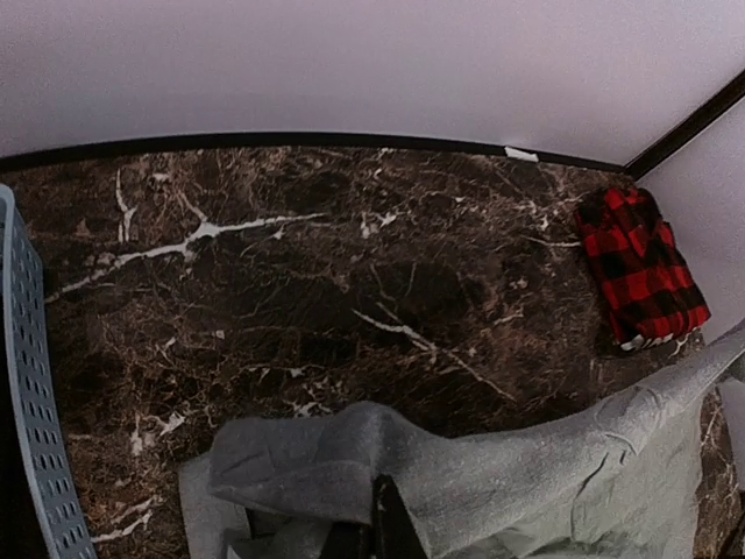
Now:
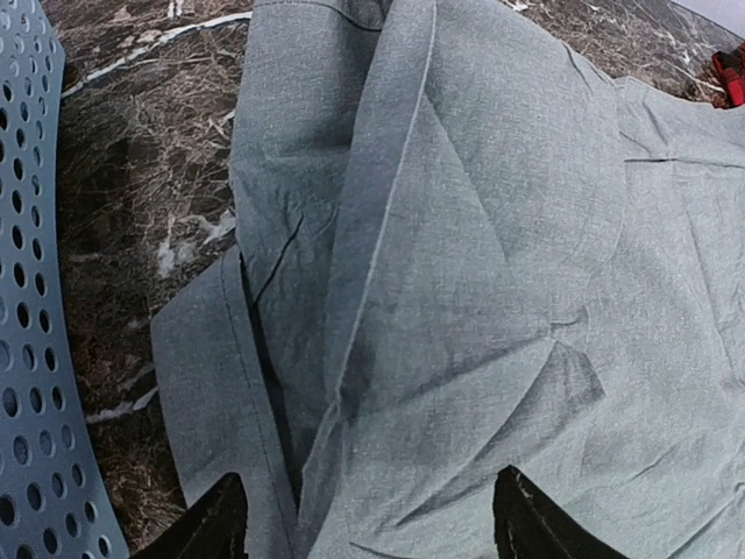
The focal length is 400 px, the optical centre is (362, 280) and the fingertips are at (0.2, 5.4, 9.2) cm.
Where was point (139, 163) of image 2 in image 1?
[110, 373]
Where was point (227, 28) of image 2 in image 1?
[163, 260]
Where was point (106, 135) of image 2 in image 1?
[83, 347]
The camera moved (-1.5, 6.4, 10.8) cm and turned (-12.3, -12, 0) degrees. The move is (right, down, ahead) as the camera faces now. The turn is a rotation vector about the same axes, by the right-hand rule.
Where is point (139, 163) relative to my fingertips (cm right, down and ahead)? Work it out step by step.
Match in image 1: (110, 373)
Lens distortion: too large to triangulate
Estimated depth ~ 16.0 cm
Right of the camera ~ -10.3 cm
Down from the camera ~ -5.4 cm
From the fingertips = (right, down, depth) - fingertips = (-10.3, -5.4, 16.0) - (0.2, 5.4, 9.2) = (-10.5, -10.8, 6.8) cm
If I closed now, would that point be between the fingertips? no
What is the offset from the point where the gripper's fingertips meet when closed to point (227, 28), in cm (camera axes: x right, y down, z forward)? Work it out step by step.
Match in image 1: (163, 260)
Lens distortion: too large to triangulate
Estimated depth ~ 18.3 cm
Right of the camera ~ -7.5 cm
Down from the camera ~ -14.0 cm
From the fingertips = (right, down, depth) - fingertips = (-7.5, -14.0, 18.3) - (0.2, 5.4, 9.2) = (-7.7, -19.4, 9.1) cm
If I closed now, would that point be between the fingertips? no
